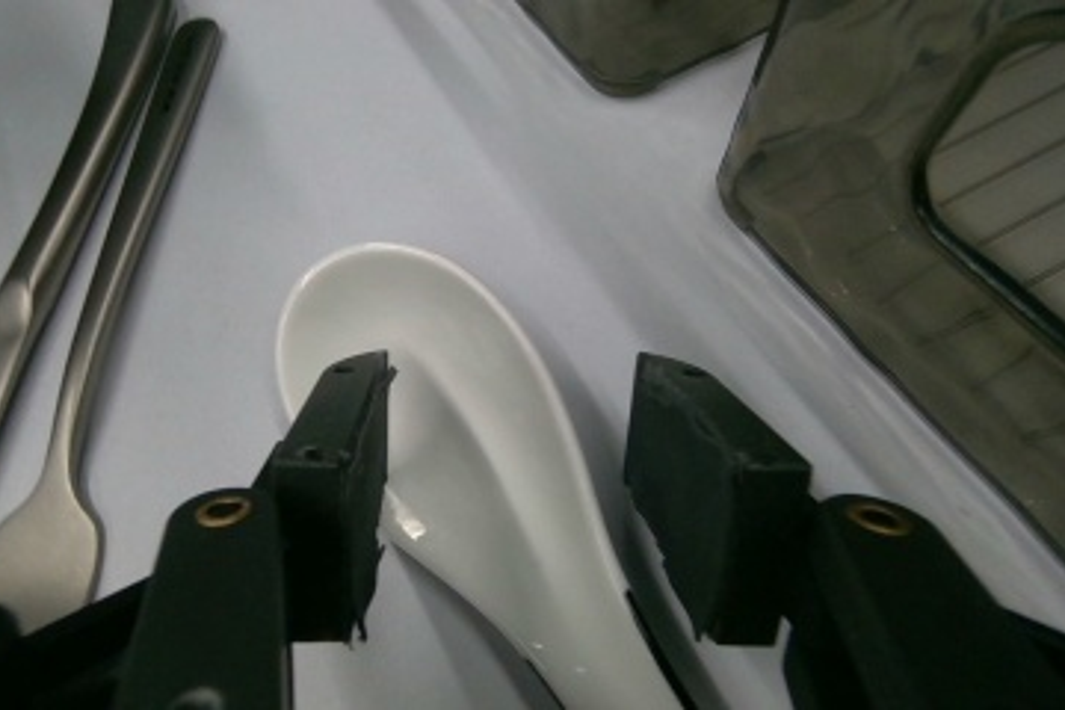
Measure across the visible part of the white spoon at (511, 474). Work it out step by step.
Physical size ≈ 3.6 cm
Endpoints: (412, 558), (573, 424)
Size in the image = sqrt((573 - 412)^2 + (558 - 424)^2) = 209 px
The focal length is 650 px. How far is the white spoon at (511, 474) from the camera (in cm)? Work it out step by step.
Depth = focal length * physical size / size in the image = 650 * 3.6 / 209 = 11.2 cm
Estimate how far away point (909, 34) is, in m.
0.08
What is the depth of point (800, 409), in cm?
11.0
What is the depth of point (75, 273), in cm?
14.5
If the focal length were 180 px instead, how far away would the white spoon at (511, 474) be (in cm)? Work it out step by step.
Depth = focal length * physical size / size in the image = 180 * 3.6 / 209 = 3.1 cm
